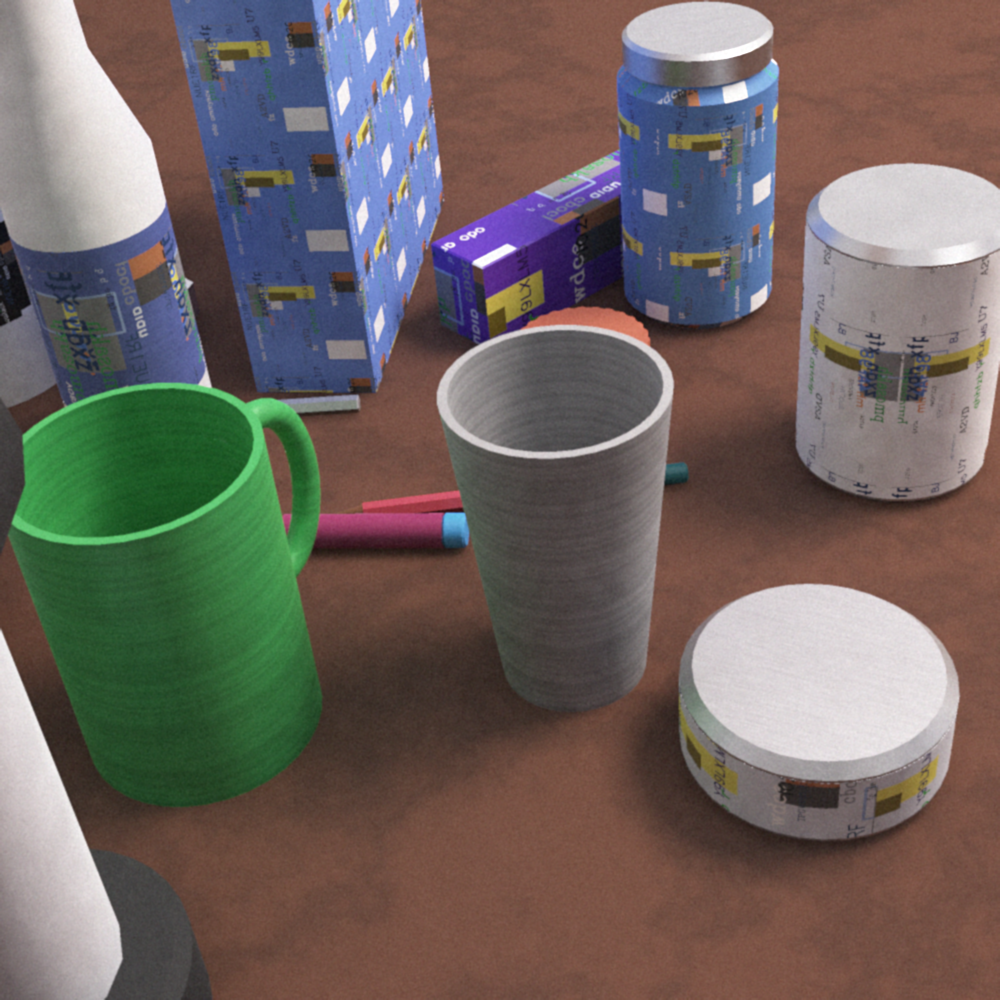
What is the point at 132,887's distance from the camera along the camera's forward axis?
16.21 inches

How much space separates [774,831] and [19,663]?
0.913ft

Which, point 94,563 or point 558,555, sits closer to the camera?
point 94,563

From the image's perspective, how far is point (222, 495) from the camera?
1.390ft

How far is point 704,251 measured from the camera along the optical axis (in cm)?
64.9

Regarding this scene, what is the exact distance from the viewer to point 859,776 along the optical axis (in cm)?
42.5

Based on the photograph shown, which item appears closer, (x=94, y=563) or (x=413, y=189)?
(x=94, y=563)

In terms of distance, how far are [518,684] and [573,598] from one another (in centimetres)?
5.6

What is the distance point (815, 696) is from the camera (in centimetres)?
44.7

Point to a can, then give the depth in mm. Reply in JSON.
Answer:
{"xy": [817, 711], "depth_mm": 442}

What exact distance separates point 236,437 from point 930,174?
27.3 centimetres

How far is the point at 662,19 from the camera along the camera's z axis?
63.2cm

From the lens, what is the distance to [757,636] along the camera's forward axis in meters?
0.469

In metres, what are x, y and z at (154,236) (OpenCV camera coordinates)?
(-0.131, -0.100, 0.559)

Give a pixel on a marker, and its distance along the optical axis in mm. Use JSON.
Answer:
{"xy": [389, 530], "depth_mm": 565}

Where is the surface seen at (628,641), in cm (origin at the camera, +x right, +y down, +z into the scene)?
(4.2, 4.6, 48.4)

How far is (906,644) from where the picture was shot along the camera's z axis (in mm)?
461

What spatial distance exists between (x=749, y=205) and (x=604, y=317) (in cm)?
8.0

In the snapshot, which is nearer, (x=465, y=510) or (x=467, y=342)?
(x=465, y=510)
